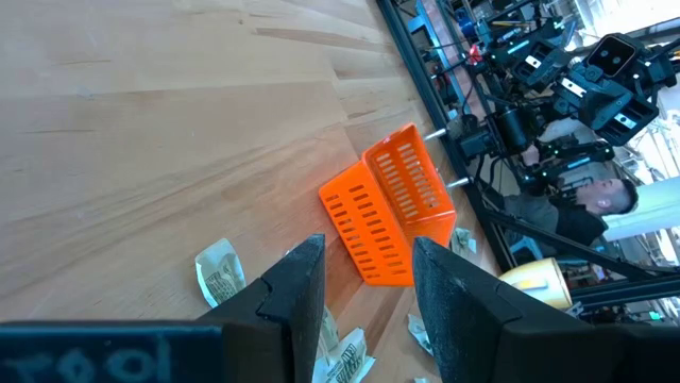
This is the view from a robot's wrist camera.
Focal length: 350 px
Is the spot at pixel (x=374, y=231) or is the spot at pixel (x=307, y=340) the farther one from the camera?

spot at pixel (x=374, y=231)

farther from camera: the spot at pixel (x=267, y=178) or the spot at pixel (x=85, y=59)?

spot at pixel (x=267, y=178)

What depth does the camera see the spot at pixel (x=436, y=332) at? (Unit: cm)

8.6

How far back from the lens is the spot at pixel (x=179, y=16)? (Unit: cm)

22.2

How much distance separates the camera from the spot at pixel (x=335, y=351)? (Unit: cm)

22.9

